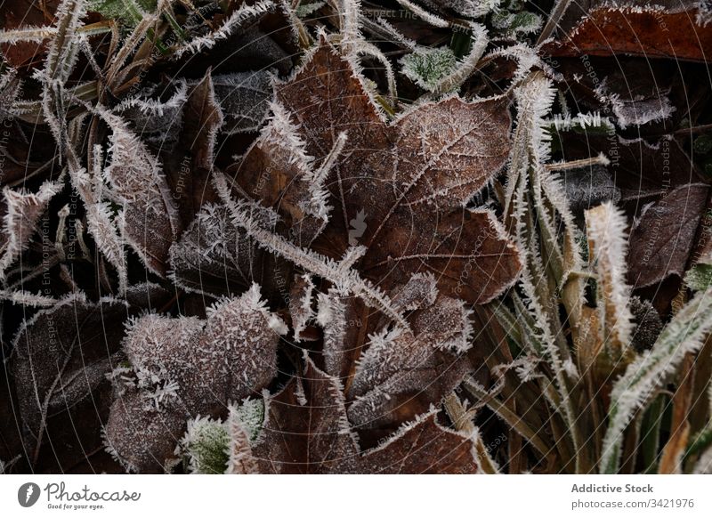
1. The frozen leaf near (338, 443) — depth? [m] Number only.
0.219
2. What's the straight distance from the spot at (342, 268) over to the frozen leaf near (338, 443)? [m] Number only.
0.050
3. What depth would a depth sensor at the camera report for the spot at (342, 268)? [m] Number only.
0.225
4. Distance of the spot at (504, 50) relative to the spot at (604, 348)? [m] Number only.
0.095
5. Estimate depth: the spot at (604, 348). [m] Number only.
0.216
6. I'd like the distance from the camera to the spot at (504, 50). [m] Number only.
0.238
